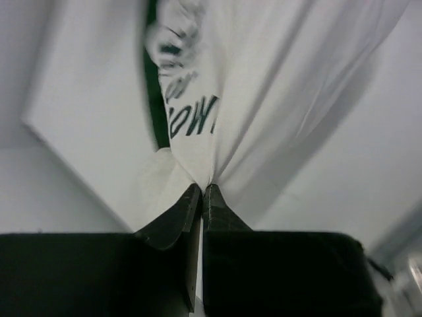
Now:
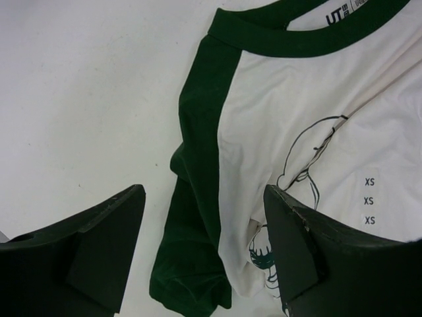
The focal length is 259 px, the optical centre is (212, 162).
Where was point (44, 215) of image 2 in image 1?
[107, 163]
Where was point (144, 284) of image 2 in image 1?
hidden
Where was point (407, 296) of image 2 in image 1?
on the gripper
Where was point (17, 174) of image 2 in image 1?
[88, 132]
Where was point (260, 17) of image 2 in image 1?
out of view
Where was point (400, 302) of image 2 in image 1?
on the gripper
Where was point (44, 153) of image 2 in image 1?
[107, 110]
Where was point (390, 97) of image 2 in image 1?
out of view
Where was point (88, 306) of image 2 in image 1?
on the gripper
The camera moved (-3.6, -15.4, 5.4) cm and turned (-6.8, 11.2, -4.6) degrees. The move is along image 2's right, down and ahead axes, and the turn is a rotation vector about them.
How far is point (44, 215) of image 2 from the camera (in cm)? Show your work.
In image 1: (107, 163)
Lens distortion: small
Without the rotation = (107, 163) rotated by (6.8, -11.2, 4.6) degrees = (42, 119)
Parallax in y = 119 - 215 = -96 px
Pixels from centre = 119 - 162 = -43 px
Depth = (focal length · move down - pixels from centre · move ahead) / parallax = (259 · (-15.4) - (-43) · 5.4) / (-96) = (-3988.6 - (-232.2)) / (-96) = -3756.4 / (-96) = 39.1 cm
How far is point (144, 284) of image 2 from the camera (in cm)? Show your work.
In image 1: hidden, so can't triangulate
Depth ≈ 37.2 cm
